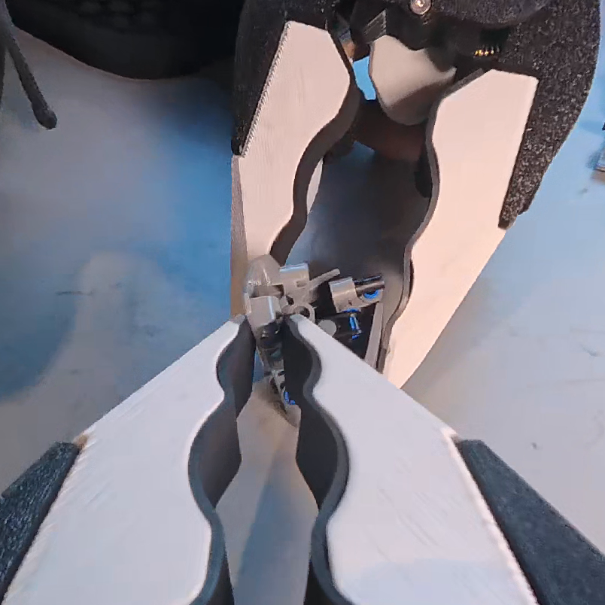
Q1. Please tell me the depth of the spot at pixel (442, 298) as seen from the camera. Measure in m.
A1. 0.182 m

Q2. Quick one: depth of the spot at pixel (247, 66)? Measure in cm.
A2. 19.0 cm

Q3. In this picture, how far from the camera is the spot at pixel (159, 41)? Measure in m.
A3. 0.326 m

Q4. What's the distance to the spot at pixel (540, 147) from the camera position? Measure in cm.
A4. 17.7 cm

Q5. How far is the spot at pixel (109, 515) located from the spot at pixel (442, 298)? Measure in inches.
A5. 5.0 in

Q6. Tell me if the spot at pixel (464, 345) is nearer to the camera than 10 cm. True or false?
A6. false

